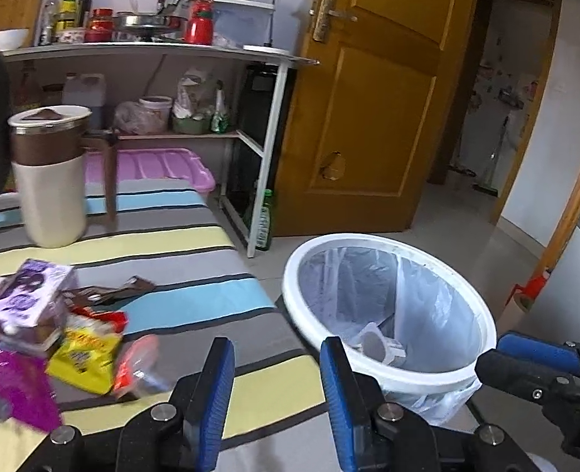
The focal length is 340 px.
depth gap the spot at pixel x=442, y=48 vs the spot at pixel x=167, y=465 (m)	1.20
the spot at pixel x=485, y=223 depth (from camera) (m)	2.35
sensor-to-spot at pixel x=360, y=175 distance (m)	1.45
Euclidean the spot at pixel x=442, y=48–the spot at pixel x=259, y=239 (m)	1.17
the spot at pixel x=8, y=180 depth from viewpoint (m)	0.27
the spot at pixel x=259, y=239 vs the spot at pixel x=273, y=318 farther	spot at pixel x=259, y=239
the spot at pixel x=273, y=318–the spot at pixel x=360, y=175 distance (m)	1.25
